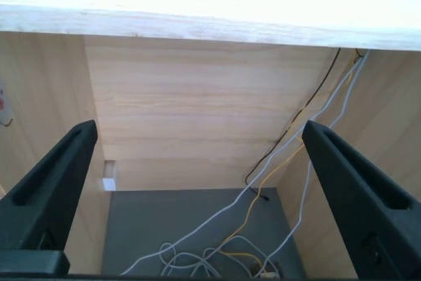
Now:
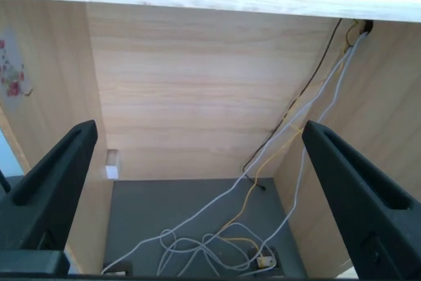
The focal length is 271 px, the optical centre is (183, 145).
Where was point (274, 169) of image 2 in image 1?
[278, 179]
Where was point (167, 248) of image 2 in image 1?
[166, 263]
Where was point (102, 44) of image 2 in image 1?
[98, 54]
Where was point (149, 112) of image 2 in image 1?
[147, 124]
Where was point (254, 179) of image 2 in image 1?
[257, 190]
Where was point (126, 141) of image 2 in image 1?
[124, 153]
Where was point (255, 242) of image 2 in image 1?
[258, 257]
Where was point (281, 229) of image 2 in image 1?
[286, 243]
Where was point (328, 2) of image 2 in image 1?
[354, 26]
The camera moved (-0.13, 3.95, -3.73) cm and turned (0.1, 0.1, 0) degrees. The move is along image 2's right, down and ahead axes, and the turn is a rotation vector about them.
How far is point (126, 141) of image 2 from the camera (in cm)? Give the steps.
Match in image 1: (124, 153)
Lens distortion: small
Without the rotation = (124, 153) rotated by (-0.1, -0.1, 0) degrees = (124, 153)
Parallax in y = 153 - 141 = 12 px
Pixels from centre = 153 - 145 = 8 px
Depth = (focal length * move down - pixels from centre * move ahead) / parallax = (271 * 3.95 - 8 * (-3.73)) / 12 = (1070.45 - (-29.84)) / 12 = 1100.29 / 12 = 91.7 cm
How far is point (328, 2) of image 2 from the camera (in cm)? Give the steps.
Match in image 1: (354, 26)
Lens distortion: small
Without the rotation = (354, 26) rotated by (-0.1, -0.1, 0) degrees = (353, 27)
Parallax in x = 353 - 328 = 25 px
Pixels from centre = 353 - 183 = 170 px
Depth = (focal length * move right - pixels from centre * move ahead) / parallax = (271 * (-0.13) - 170 * (-3.73)) / 25 = (-35.23 - (-634.1)) / 25 = 598.87 / 25 = 24.0 cm
